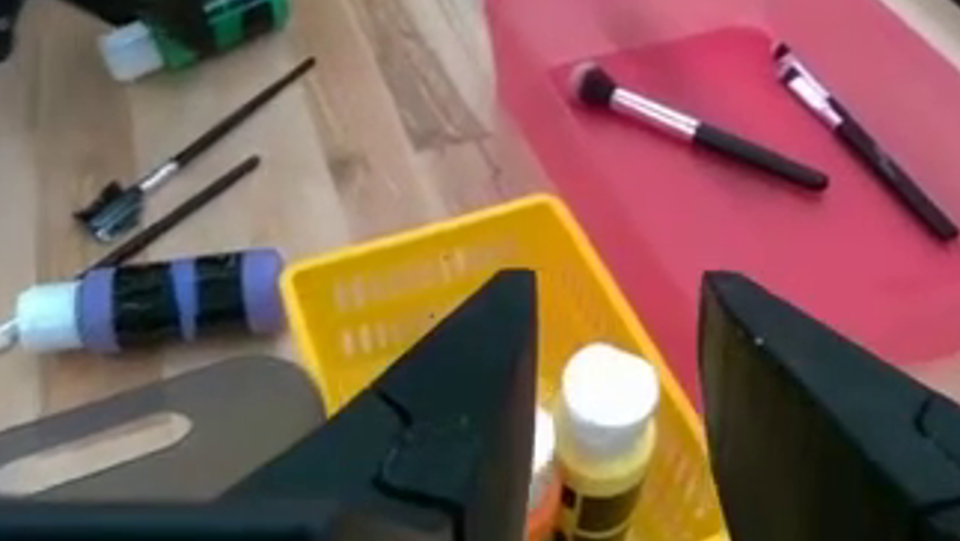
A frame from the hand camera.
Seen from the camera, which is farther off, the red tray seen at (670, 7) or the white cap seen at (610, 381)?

red tray

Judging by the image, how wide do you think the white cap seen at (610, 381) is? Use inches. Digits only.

1.1

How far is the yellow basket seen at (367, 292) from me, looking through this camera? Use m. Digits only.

0.373

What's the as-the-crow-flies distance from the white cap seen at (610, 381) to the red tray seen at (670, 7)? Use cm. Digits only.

31.8

